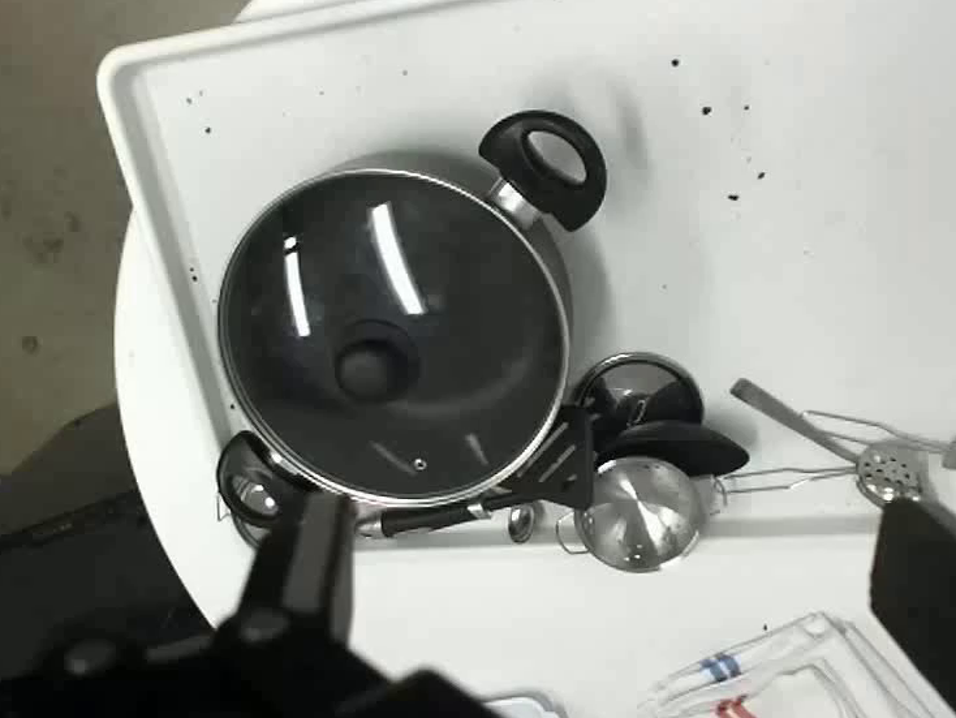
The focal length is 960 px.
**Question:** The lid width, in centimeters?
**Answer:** In reality, the lid is 25.1 centimeters wide.

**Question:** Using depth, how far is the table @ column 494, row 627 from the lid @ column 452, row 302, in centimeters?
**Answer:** The Euclidean distance from the table to the lid measures 36.3 centimeters.

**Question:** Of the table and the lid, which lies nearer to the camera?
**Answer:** The nearer to the camera, of the table and the lid, is the lid.

